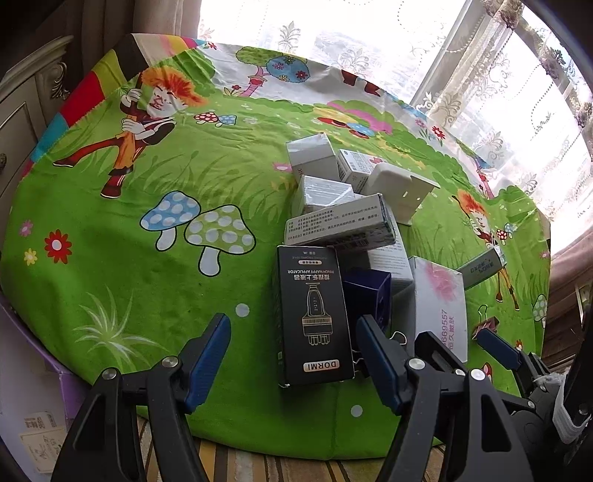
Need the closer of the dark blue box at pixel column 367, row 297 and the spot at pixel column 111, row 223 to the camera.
the dark blue box
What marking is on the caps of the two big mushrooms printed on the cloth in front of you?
The mushroom caps are marked with pale spots.
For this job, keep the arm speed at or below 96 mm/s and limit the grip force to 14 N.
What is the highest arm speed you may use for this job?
The highest arm speed I may use is 96 mm/s.
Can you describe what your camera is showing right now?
A pile of small boxes sits on a bright green cloth printed with cartoon figures and mushrooms, with black and blue gripper fingers in the foreground and a curtained window behind.
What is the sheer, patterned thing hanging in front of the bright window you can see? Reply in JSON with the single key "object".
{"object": "curtain"}
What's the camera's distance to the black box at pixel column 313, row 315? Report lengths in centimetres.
12.3 cm
